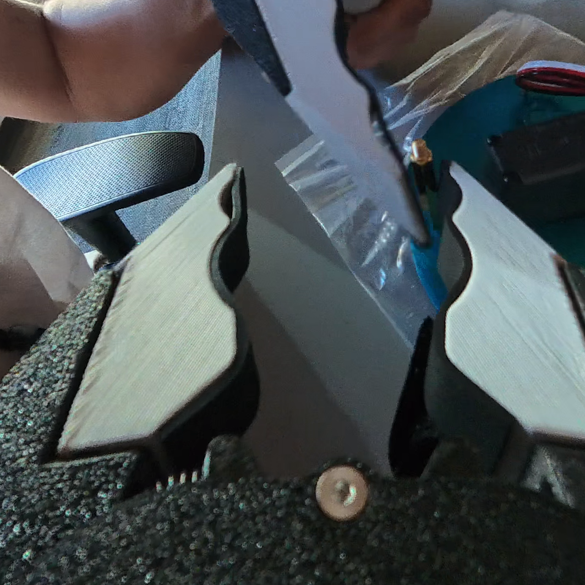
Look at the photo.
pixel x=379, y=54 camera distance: 192 millimetres
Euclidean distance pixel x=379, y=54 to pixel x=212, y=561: 204 millimetres
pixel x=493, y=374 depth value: 69 millimetres
